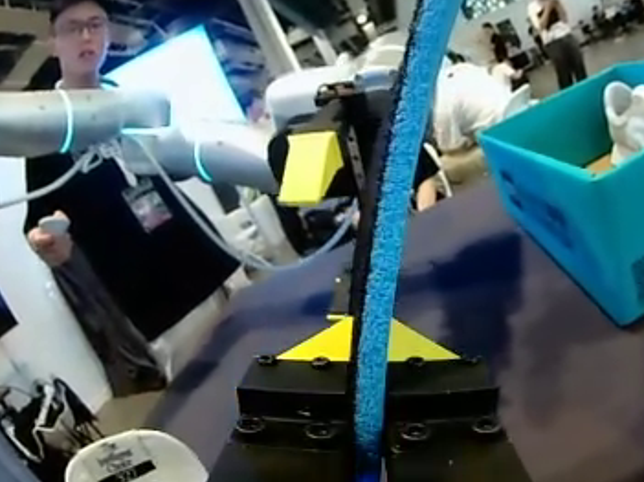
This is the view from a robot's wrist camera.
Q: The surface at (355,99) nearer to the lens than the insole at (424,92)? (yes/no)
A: no
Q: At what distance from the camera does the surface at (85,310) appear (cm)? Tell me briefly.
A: 251.2 centimetres, roughly.
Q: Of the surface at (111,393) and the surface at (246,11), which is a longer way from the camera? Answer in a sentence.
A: My answer is the surface at (246,11).
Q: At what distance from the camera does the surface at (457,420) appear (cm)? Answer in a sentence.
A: It's about 7.3 centimetres away.
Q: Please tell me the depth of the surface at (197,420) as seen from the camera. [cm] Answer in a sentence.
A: The depth is 48.1 centimetres.
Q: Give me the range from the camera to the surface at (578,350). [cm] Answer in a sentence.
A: It's 26.2 centimetres away.
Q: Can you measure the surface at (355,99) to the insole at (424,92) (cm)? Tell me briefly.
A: Looks like 17.4 centimetres.
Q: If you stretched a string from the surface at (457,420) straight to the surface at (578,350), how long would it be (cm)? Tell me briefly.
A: 26.8 centimetres or so.
